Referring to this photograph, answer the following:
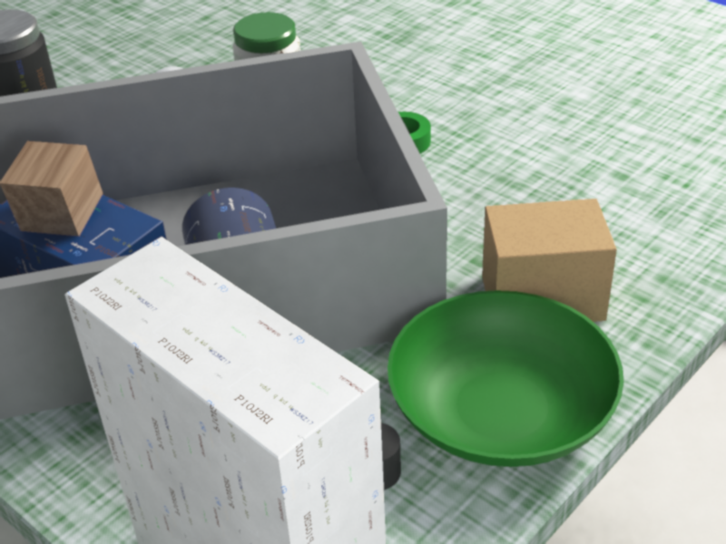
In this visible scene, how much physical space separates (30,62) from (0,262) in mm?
215

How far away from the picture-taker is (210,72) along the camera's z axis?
0.925 meters

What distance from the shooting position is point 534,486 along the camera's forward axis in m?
0.718

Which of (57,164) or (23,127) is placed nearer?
(57,164)

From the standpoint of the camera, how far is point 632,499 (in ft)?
5.121

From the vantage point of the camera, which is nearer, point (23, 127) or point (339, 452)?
point (339, 452)

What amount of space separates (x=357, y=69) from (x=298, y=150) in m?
0.105

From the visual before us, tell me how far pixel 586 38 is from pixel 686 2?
151 millimetres

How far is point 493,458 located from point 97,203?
0.394 m

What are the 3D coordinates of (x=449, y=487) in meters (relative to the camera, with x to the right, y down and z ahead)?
(0.059, 0.146, 0.720)

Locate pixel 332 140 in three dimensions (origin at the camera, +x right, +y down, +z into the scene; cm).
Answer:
(-2.9, -12.4, 100.0)

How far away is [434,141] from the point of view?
1.042 m

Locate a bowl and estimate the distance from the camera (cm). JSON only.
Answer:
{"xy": [505, 377], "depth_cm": 79.0}

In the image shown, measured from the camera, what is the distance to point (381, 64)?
1162mm

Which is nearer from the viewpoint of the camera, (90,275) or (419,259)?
(90,275)

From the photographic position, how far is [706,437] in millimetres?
1644

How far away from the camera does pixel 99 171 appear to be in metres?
0.960

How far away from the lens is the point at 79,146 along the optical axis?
83.3cm
